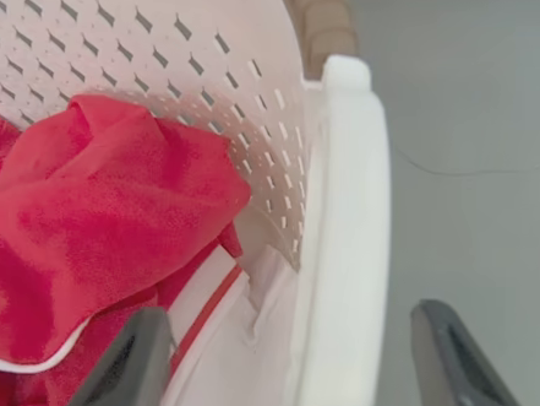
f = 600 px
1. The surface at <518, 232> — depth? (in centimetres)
~27.3 centimetres
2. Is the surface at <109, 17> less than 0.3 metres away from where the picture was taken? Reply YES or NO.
YES
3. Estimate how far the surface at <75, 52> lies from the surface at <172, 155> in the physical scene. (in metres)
~0.055 metres
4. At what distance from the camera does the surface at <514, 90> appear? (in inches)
~11.9 inches
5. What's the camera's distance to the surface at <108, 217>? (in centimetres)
~16.4 centimetres
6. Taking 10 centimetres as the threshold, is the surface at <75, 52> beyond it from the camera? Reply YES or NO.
YES
